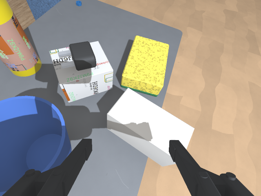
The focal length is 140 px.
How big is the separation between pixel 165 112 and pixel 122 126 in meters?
0.06

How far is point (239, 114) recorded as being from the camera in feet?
0.94

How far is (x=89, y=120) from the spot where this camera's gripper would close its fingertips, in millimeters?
128

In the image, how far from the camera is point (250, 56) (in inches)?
15.01

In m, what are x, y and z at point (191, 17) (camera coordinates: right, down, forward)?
(0.185, -0.244, 0.434)

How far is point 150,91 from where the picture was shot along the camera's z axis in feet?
0.87

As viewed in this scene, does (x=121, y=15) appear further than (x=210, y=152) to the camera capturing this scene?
Yes

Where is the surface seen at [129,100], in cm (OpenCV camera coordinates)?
(-0.2, 0.3, 19.0)

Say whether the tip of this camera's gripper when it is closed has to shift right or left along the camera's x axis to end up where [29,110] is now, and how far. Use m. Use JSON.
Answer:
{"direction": "left", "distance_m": 0.113}

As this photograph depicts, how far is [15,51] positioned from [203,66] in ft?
1.20

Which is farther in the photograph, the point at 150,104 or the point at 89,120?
the point at 89,120

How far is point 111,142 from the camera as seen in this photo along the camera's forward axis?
224 millimetres

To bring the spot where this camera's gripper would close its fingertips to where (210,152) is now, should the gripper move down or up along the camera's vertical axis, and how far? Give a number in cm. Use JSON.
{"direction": "down", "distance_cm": 4.9}

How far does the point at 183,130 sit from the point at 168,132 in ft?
0.07

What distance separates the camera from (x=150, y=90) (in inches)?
10.33

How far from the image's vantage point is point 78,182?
0.19 m

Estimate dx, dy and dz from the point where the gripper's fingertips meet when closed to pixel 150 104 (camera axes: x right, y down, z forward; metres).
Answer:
(0.027, -0.033, 0.065)

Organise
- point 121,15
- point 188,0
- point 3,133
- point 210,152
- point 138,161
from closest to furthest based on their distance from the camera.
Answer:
point 3,133
point 138,161
point 210,152
point 121,15
point 188,0

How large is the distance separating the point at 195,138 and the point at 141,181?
0.12 meters

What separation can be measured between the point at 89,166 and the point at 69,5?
390 millimetres

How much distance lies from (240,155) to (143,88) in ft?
0.66

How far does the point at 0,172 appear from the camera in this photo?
14.4 cm

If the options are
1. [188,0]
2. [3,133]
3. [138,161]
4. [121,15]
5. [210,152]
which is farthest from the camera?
[188,0]

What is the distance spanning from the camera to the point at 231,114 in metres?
0.28

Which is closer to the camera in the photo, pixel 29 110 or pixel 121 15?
pixel 29 110

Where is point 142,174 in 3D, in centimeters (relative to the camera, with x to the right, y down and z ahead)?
(1.8, 11.1, 20.9)

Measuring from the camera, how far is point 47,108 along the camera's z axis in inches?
6.08
